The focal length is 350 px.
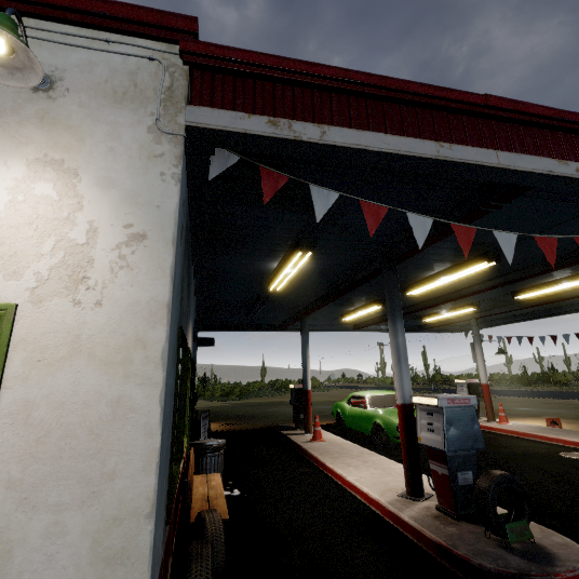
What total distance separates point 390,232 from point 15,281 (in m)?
5.01

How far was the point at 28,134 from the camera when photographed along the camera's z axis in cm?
235

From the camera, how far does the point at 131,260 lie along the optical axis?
2.32m

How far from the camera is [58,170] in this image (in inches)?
92.2

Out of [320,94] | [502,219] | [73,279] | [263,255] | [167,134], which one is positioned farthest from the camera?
[263,255]

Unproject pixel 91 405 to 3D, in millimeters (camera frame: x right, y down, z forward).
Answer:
(-1175, 680, 2085)

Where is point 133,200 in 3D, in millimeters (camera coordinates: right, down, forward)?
(-1116, -643, 2421)

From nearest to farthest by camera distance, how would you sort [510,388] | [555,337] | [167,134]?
[167,134], [555,337], [510,388]

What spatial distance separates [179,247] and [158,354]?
968 mm

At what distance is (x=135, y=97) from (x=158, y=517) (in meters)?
2.98

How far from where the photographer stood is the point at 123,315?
7.33ft

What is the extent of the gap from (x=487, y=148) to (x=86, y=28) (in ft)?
12.4

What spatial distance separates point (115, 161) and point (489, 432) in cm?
1422

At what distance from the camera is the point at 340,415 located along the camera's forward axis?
12.7 metres

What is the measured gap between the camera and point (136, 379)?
2.17 metres

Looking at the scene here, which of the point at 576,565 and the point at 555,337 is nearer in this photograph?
the point at 576,565

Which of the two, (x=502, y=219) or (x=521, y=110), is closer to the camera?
(x=521, y=110)

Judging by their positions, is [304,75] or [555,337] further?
[555,337]

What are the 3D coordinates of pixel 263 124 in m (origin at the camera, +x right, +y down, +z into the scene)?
(-0.22, -1.40, 2.83)

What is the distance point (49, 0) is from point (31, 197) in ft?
5.44

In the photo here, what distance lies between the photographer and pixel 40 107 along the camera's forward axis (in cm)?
241

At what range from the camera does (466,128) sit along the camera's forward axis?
3421mm

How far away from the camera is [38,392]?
203 centimetres
